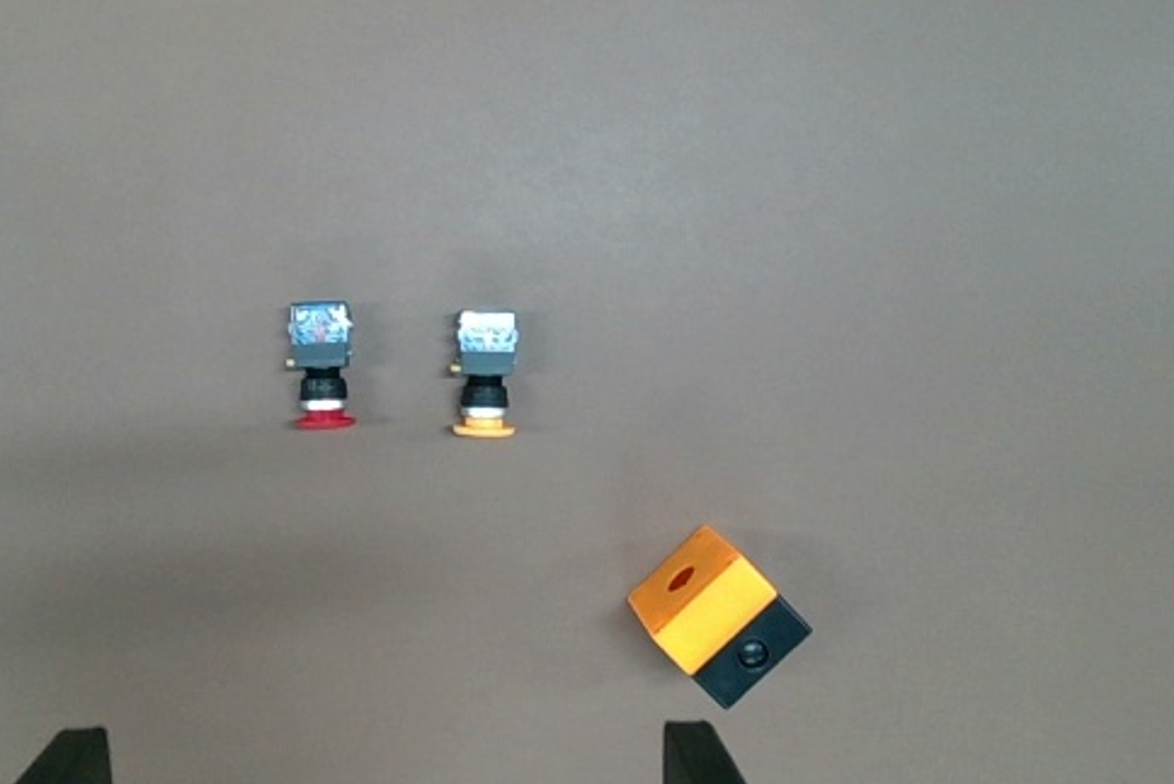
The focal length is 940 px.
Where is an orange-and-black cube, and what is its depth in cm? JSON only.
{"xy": [716, 615], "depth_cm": 54.4}
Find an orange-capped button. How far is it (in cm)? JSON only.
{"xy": [483, 372], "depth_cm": 57.2}
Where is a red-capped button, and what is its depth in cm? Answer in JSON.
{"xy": [321, 367], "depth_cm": 56.8}
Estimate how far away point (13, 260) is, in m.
0.58
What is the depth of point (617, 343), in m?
0.60
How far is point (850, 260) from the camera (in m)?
0.59
